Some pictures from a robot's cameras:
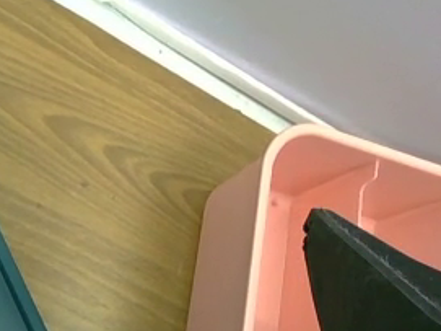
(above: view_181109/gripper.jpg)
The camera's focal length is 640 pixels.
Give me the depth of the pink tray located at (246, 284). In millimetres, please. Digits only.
273
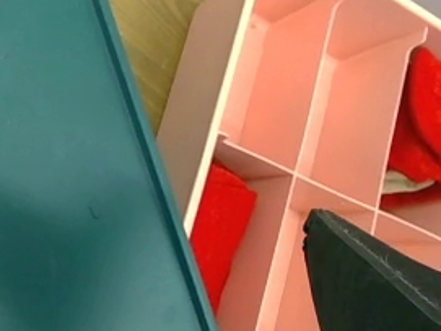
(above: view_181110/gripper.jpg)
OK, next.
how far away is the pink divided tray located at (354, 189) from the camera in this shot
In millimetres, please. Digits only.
387
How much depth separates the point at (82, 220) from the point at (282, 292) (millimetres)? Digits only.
225
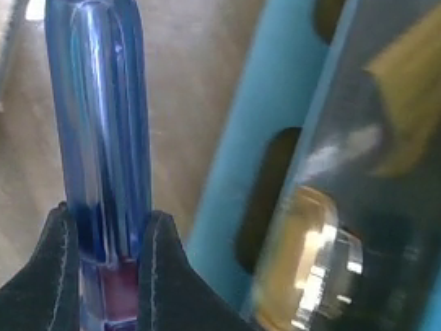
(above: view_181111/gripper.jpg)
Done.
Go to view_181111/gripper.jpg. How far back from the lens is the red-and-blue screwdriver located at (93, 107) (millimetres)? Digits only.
121
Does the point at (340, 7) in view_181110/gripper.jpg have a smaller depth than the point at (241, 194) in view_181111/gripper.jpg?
No
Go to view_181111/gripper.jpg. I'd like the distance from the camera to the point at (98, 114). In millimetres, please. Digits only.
121
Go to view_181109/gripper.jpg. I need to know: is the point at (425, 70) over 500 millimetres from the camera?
No
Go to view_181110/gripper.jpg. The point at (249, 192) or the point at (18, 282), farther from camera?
point at (249, 192)
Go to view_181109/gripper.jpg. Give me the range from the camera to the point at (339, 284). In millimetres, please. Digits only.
126
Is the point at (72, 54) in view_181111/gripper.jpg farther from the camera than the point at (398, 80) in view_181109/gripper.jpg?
No
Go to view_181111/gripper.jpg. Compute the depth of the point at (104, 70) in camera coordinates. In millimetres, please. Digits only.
118
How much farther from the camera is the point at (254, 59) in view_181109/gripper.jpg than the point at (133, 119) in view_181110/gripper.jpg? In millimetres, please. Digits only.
195
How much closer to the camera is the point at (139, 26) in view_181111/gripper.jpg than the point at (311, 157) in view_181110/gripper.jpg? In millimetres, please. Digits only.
302
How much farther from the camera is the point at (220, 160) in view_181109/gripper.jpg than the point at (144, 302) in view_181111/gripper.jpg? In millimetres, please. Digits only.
280
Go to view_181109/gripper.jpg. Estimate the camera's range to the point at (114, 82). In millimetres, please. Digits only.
352
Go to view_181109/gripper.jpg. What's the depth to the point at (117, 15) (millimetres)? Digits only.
368
